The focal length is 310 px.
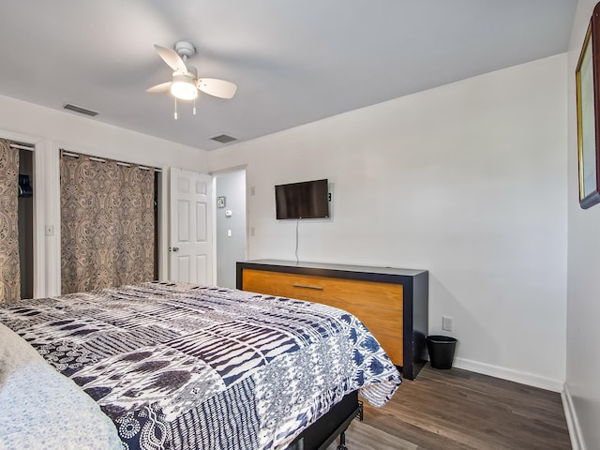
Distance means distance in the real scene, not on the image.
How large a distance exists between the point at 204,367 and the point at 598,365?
62.7 inches

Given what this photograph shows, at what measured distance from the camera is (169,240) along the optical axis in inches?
169

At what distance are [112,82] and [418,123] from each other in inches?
108

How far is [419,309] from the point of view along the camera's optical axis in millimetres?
2613

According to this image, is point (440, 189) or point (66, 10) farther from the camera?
point (440, 189)

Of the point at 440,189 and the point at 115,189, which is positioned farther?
the point at 115,189

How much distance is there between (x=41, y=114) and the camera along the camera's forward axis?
3.18 meters

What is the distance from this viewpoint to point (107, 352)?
107 centimetres

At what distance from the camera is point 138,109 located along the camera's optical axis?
128 inches

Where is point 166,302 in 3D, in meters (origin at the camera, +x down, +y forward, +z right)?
(0.45, 1.85, -0.79)

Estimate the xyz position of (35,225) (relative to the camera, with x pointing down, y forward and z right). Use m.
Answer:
(0.00, 3.13, -2.64)

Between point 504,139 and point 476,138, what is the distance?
0.20 m

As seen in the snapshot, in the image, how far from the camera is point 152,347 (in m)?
1.12

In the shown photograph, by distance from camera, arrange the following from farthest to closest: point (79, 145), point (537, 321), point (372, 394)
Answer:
point (79, 145), point (537, 321), point (372, 394)

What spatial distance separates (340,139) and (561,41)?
191 cm

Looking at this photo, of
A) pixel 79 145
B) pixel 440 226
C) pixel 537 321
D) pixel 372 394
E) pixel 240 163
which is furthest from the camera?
pixel 240 163

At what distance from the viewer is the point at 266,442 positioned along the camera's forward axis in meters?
1.00

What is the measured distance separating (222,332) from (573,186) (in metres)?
2.35

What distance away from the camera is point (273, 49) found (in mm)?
2225

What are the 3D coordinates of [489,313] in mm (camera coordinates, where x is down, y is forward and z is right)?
(723, 2561, 1549)

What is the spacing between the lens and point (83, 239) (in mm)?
3498

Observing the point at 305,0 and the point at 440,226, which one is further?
the point at 440,226

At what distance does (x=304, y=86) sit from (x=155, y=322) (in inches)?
90.0
